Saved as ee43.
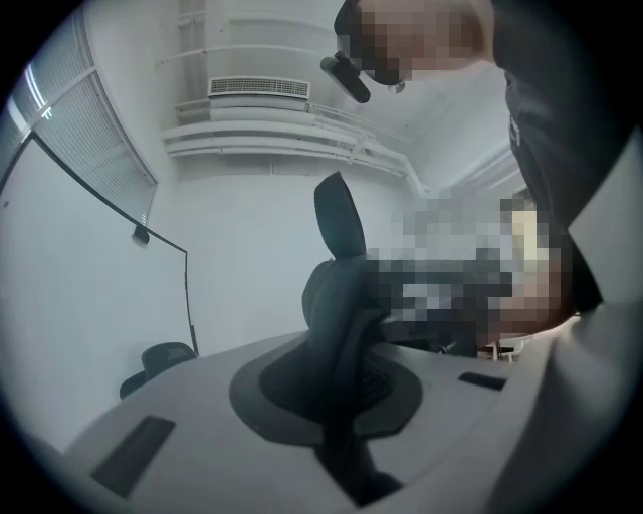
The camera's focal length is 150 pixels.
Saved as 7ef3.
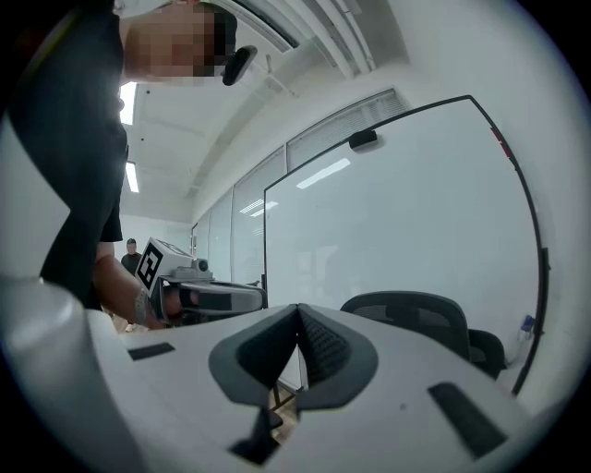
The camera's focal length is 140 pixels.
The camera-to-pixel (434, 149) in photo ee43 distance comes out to 146 centimetres.
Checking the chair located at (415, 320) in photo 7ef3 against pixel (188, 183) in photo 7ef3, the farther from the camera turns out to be pixel (188, 183) in photo 7ef3.
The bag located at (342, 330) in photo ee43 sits 8 centimetres from the camera.
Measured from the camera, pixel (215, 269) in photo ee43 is 118 centimetres away.
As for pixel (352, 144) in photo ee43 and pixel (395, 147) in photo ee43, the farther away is pixel (395, 147) in photo ee43.
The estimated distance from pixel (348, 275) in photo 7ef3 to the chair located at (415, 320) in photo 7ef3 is 27 centimetres.
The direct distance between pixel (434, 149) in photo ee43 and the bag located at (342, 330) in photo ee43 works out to 250 centimetres.
